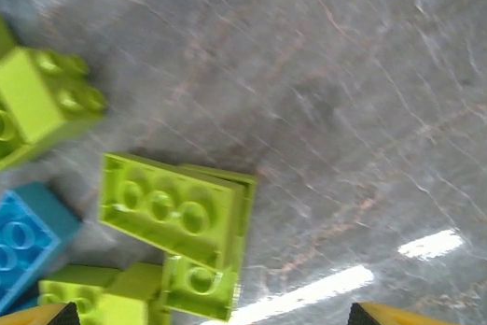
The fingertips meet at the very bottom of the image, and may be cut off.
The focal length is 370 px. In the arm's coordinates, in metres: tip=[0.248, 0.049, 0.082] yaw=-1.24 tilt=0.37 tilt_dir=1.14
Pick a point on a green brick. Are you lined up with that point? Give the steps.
Green brick: at (181, 210)
Going straight down, the gripper lands at: (255, 232)
Error right in the picture ≈ -0.026 m
Error up in the picture ≈ 0.014 m
Picture right, in the arm's axes = (cos(yaw), sin(yaw)) = (cos(-1.24), sin(-1.24)) = (0.325, -0.946)
Picture up, in the arm's axes = (-sin(yaw), cos(yaw)) = (0.946, 0.325)
Move = error right × picture right + error up × picture up = -0.026 × (0.325, -0.946) + 0.014 × (0.946, 0.325) = (0.005, 0.029) m
Goal = tip + move = (0.248, 0.049) + (0.005, 0.029) = (0.253, 0.078) m
Distance to move = √(0.005² + 0.029²) = 0.029 m
Lined up (within 0.02 m)? 0.029 ≥ 0.02, so no
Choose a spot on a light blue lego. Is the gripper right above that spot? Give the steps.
Light blue lego: at (30, 227)
Going straight down, the gripper lands at: (255, 232)
Error right in the picture ≈ -0.097 m
Error up in the picture ≈ 0.002 m
Picture right, in the arm's axes = (cos(yaw), sin(yaw)) = (cos(-1.24), sin(-1.24)) = (0.325, -0.946)
Picture up, in the arm's axes = (-sin(yaw), cos(yaw)) = (0.946, 0.325)
Move = error right × picture right + error up × picture up = -0.097 × (0.325, -0.946) + 0.002 × (0.946, 0.325) = (-0.030, 0.092) m
Goal = tip + move = (0.248, 0.049) + (-0.030, 0.092) = (0.218, 0.141) m
Distance to move = √((-0.030)² + 0.092²) = 0.097 m
Lined up (within 0.02 m)? 0.097 ≥ 0.02, so no
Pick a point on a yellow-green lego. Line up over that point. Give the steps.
Yellow-green lego: at (42, 86)
Going straight down, the gripper lands at: (255, 232)
Error right in the picture ≈ -0.075 m
Error up in the picture ≈ 0.061 m
Picture right, in the arm's axes = (cos(yaw), sin(yaw)) = (cos(-1.24), sin(-1.24)) = (0.325, -0.946)
Picture up, in the arm's axes = (-sin(yaw), cos(yaw)) = (0.946, 0.325)
Move = error right × picture right + error up × picture up = -0.075 × (0.325, -0.946) + 0.061 × (0.946, 0.325) = (0.033, 0.091) m
Goal = tip + move = (0.248, 0.049) + (0.033, 0.091) = (0.281, 0.140) m
Distance to move = √(0.033² + 0.091²) = 0.097 m
Lined up before moving (within 0.02 m)? 0.097 ≥ 0.02, so no
